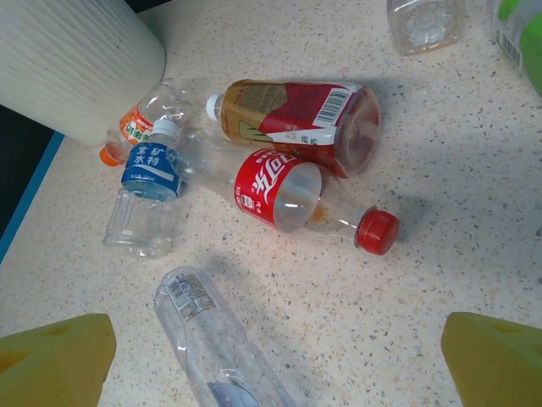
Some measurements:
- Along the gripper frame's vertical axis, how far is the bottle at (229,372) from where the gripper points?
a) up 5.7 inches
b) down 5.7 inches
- b
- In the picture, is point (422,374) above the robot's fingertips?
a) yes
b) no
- b
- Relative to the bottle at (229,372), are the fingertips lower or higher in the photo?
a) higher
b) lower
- a
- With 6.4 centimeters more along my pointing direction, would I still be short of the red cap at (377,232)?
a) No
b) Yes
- b
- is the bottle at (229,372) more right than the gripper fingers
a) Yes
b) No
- b
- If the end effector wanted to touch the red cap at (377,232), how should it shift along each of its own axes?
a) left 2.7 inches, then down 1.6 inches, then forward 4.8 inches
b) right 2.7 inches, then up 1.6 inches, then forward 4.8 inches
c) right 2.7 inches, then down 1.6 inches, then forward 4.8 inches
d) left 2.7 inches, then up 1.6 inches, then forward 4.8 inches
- c
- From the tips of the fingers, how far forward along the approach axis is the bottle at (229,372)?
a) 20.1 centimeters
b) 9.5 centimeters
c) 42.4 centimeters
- b
